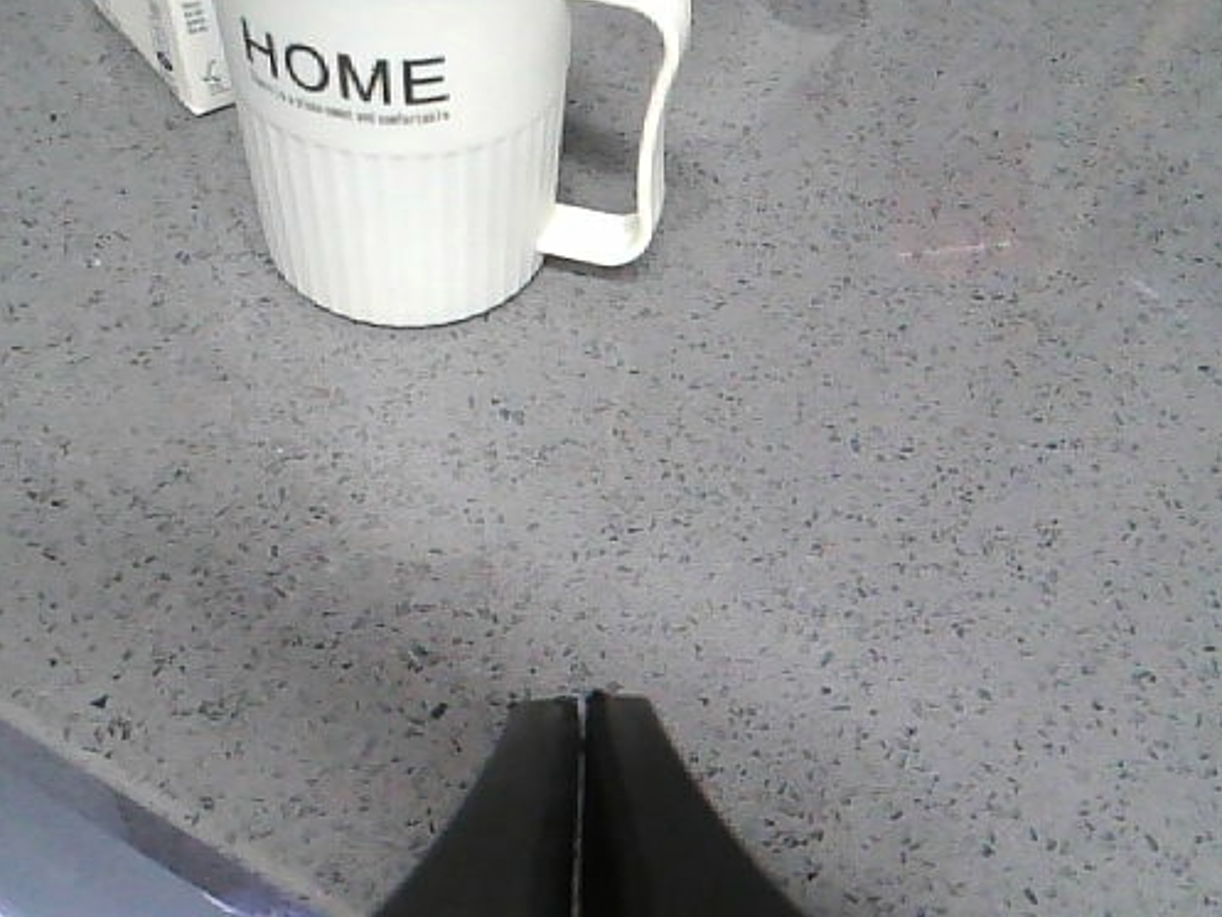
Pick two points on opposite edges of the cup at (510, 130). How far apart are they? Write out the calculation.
Actual size ≈ 9.8 cm
Edge pixels: (242, 130), (662, 130)
Size in the image = 662 − 242 = 420 px
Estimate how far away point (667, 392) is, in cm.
30.4
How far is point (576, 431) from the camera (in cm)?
29.4
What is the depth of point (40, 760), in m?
0.240
